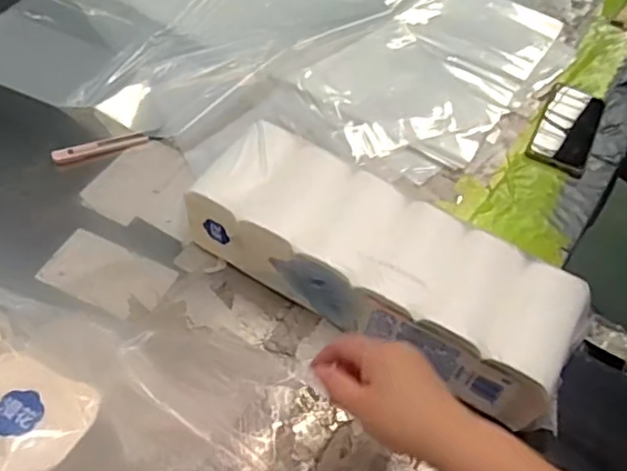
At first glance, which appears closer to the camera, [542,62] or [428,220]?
[428,220]

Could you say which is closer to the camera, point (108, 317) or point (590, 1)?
point (108, 317)

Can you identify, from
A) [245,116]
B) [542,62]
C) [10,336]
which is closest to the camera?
[10,336]

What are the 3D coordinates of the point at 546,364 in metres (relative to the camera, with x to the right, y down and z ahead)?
(0.200, 0.111, 0.536)

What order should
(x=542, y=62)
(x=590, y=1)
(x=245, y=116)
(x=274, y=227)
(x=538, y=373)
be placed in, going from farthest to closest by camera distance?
(x=590, y=1)
(x=542, y=62)
(x=245, y=116)
(x=274, y=227)
(x=538, y=373)

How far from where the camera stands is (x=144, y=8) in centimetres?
89.8

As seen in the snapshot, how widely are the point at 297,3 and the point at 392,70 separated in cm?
17.7

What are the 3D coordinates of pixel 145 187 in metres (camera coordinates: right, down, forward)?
(-0.195, -0.056, 0.729)

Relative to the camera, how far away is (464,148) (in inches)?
31.84

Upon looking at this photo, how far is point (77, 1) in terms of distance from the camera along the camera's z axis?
922 millimetres

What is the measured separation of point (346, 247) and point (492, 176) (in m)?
0.284

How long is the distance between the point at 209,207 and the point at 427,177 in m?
0.285

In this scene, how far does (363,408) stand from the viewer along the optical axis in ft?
1.465

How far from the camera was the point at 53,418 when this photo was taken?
0.430 m

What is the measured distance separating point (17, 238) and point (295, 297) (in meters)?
0.302

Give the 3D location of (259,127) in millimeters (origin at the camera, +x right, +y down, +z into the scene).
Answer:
(-58, -116, 669)

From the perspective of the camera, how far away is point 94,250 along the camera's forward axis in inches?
26.35

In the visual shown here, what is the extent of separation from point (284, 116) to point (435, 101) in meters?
0.208

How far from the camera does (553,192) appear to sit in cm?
77.7

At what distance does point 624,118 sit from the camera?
0.875m

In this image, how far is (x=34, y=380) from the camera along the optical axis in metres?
0.448

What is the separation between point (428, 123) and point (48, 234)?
480 mm

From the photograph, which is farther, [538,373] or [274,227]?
[274,227]
